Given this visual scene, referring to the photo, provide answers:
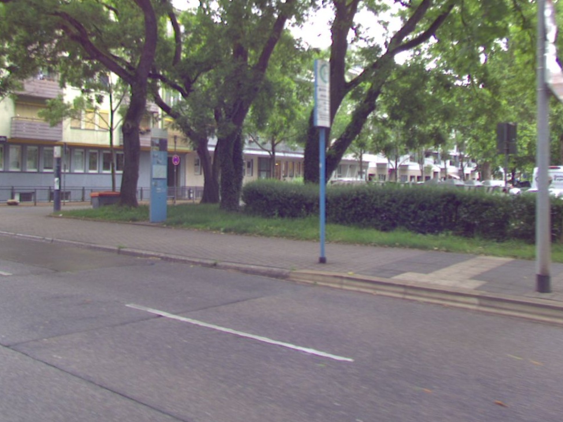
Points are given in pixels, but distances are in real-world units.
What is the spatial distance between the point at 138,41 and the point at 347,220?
12.9 metres

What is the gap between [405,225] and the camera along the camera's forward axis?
1505 cm

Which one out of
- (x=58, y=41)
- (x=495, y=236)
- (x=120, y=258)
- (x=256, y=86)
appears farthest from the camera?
(x=58, y=41)

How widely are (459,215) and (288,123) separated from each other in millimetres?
21167

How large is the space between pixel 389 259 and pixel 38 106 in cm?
3471

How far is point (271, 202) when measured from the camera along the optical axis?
57.2ft

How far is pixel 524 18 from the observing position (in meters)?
10.9

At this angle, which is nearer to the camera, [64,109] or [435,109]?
[435,109]

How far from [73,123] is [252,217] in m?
29.0

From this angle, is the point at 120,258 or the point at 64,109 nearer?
the point at 120,258

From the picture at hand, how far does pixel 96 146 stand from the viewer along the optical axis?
42184mm

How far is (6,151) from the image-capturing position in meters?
37.5

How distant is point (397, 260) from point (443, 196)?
4.72m

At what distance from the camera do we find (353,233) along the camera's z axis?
13.6m

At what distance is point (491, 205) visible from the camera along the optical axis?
14.1 meters

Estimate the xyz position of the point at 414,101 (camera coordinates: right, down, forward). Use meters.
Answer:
(4.63, -3.74, 20.38)

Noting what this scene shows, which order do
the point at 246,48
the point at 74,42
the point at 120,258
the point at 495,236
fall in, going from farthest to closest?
the point at 74,42
the point at 246,48
the point at 495,236
the point at 120,258

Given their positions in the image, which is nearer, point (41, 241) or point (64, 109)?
point (41, 241)

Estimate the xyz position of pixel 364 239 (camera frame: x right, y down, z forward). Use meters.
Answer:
(1.76, 0.58, 12.57)

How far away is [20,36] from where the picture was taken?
23.3 meters

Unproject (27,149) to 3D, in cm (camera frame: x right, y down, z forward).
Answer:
(-1774, -412, 3884)

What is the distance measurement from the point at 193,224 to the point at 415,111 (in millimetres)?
9694

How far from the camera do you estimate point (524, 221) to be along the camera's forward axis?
13184mm
